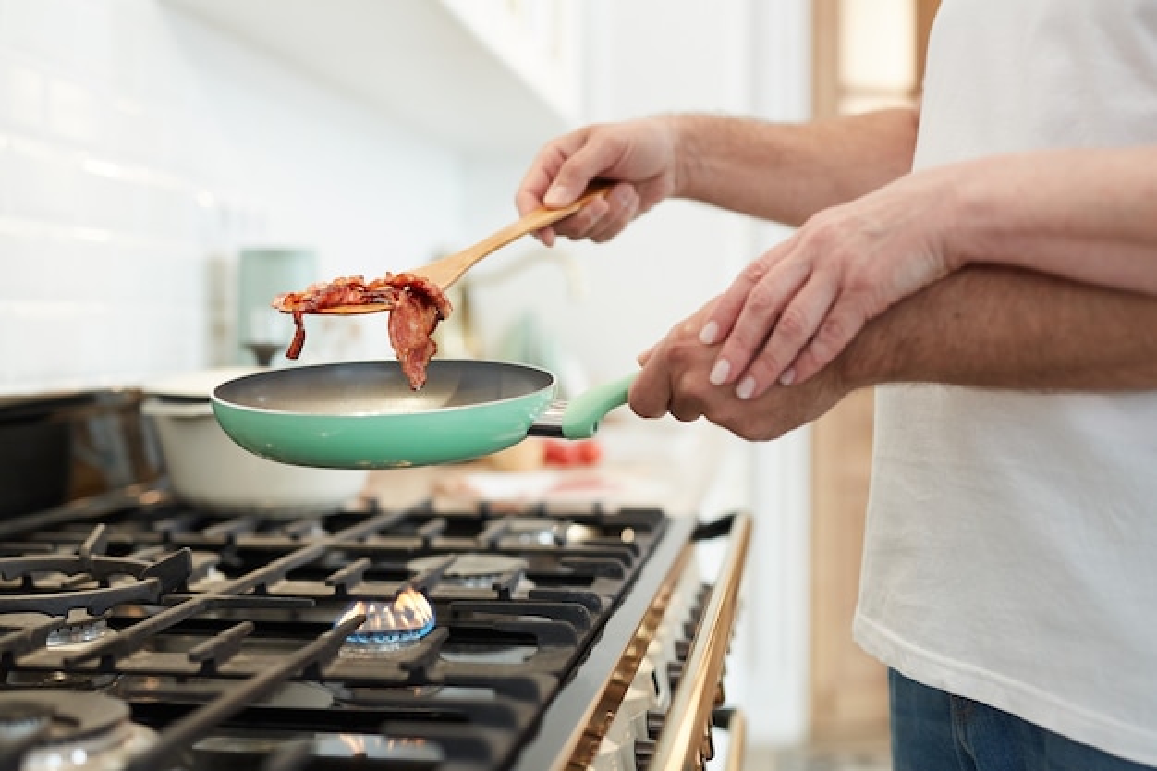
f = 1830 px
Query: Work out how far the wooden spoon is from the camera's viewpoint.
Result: 1.36 meters
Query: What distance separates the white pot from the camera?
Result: 1.62 meters
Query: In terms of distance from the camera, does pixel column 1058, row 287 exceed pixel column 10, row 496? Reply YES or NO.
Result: NO
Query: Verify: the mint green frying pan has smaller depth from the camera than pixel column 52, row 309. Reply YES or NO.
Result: YES
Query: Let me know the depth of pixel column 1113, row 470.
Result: 1.27 meters
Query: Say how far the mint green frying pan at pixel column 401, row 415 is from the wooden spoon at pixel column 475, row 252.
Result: 0.20 meters
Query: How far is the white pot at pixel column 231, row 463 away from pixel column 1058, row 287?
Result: 0.77 meters
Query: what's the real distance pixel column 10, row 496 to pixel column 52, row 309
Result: 0.19 meters
